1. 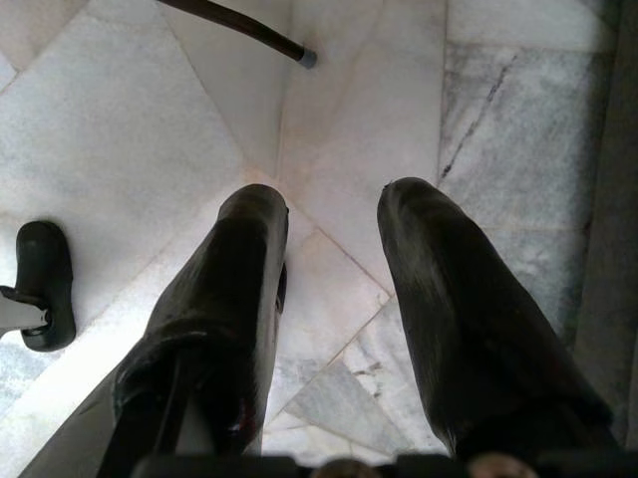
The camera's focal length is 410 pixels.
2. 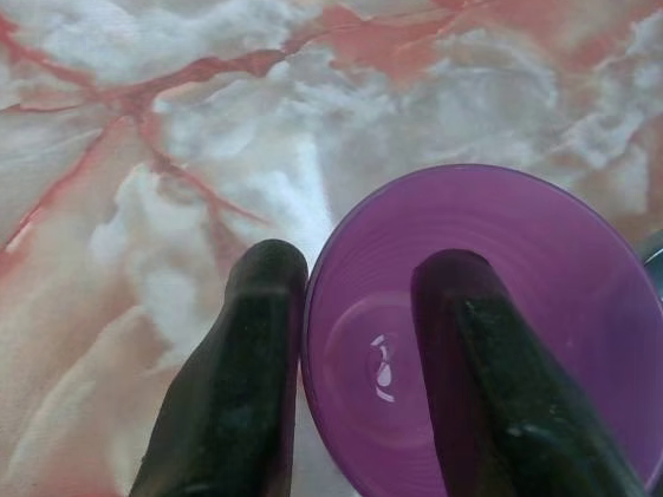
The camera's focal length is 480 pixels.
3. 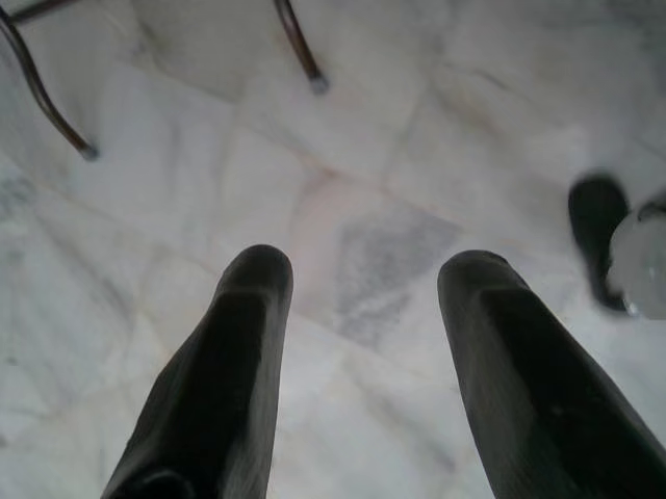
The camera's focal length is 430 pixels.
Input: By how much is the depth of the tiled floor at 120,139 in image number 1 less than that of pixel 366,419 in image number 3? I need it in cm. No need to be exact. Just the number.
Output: 11
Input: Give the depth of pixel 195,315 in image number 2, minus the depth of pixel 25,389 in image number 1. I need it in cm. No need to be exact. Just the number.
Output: -47
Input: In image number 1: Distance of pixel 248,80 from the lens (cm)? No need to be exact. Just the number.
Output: 62
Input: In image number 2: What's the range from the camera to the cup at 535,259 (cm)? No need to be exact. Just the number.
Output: 13
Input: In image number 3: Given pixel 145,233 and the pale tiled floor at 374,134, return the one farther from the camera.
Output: pixel 145,233
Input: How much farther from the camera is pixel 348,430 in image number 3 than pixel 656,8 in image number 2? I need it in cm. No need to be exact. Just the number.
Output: 48
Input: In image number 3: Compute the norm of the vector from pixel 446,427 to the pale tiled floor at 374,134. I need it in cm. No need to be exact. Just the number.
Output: 49
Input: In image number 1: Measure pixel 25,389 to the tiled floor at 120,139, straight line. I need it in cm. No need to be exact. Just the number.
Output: 43
